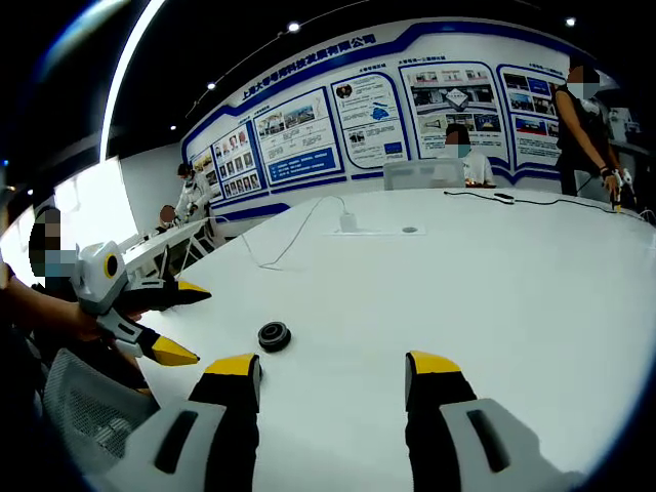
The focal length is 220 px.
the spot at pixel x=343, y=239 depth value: 0.58 m.
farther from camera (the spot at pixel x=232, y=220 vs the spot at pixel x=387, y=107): The spot at pixel x=232, y=220.
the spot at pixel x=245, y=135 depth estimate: 2.61 m.
